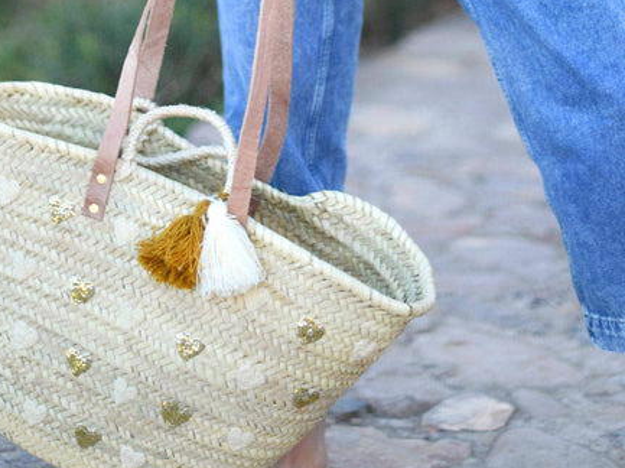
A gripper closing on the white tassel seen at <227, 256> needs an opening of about 0.05 m.
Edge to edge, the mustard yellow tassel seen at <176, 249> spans 0.05 m.
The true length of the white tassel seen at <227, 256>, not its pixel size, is 0.08 m.
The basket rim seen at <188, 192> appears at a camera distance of 1.80 m.
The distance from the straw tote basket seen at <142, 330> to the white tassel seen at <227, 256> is 0.14 m.
